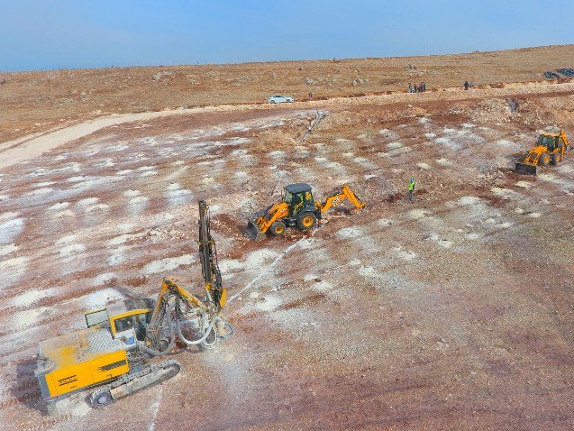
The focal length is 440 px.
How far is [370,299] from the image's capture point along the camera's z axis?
51.2 feet

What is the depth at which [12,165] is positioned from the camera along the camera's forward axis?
30.8m

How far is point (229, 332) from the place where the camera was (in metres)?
14.0

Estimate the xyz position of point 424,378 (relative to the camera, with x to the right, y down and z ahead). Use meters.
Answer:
(3.77, 4.45, 12.06)

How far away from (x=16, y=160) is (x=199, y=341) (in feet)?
89.0

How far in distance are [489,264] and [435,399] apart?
790 centimetres

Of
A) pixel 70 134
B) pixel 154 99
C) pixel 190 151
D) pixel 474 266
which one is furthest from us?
pixel 154 99

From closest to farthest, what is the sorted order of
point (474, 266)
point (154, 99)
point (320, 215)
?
point (474, 266) → point (320, 215) → point (154, 99)

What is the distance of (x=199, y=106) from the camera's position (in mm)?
45378

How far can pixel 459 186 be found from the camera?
2530 cm

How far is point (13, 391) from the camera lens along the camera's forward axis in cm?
1211

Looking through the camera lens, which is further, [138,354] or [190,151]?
[190,151]

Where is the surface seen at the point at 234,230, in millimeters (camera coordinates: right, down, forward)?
(-2493, 708, 20992)

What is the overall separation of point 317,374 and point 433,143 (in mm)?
23155

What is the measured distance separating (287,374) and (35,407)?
671 centimetres

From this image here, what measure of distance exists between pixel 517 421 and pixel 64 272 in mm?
16489

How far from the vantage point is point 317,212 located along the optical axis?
20.3m

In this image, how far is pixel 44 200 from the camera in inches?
960

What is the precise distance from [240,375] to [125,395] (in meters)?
3.04

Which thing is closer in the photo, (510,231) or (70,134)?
(510,231)

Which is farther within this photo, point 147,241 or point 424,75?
point 424,75

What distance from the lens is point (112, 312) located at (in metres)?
11.9

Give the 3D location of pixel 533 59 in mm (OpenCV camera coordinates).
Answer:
(40361, -25563, 72125)
